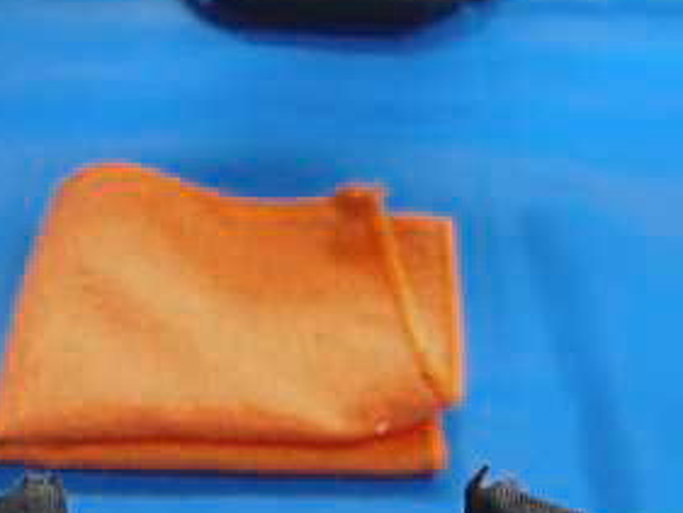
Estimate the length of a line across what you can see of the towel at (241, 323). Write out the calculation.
Physical size ~ 15.0 cm
Endpoints: (16, 313), (463, 333)
Size in the image = sqrt((463 - 16)**2 + (333 - 313)**2) = 447 px
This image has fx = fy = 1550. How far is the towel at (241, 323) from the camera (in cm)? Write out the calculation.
Depth = focal length * physical size / size in the image = 1550 * 15.0 / 447 = 52.0 cm
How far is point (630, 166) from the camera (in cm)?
65.1
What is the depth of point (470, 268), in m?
0.586
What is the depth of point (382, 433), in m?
0.480
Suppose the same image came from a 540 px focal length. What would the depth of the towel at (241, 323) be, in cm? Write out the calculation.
Depth = focal length * physical size / size in the image = 540 * 15.0 / 447 = 18.1 cm
